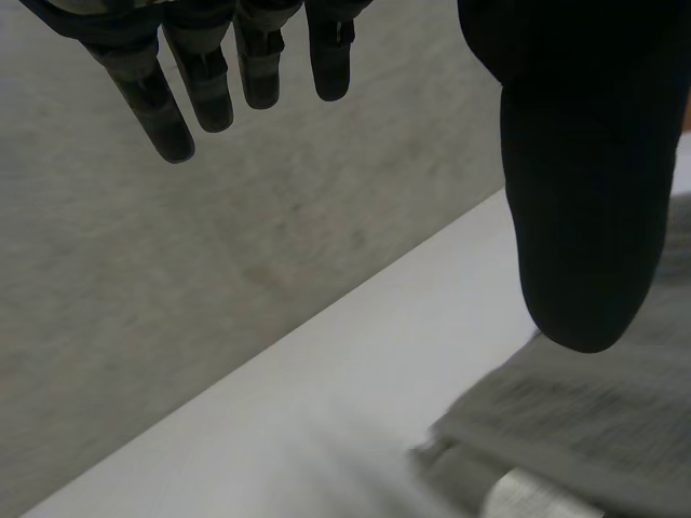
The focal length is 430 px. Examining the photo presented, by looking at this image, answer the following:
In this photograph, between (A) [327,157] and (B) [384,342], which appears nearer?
(B) [384,342]

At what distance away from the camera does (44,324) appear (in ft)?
1.74

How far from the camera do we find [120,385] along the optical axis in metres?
0.57

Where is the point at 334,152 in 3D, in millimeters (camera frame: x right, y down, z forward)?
(-21, -184, 709)

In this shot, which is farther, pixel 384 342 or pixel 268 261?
pixel 268 261

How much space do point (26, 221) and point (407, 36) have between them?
26.60 inches

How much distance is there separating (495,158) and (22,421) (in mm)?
893

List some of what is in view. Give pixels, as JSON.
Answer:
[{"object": "towel", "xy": [584, 433]}]

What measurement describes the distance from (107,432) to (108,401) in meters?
0.04

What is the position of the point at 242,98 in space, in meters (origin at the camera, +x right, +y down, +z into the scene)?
(-0.157, -0.247, 0.637)

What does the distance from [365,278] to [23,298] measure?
484 millimetres

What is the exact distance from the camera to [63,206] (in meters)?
0.54

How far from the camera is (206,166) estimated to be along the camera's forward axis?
24.32 inches

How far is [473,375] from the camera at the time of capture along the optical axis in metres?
0.34

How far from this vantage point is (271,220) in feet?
2.17

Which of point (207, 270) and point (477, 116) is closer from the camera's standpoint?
point (207, 270)

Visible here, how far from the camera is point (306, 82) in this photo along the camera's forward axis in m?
0.69

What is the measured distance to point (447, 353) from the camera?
0.39 m
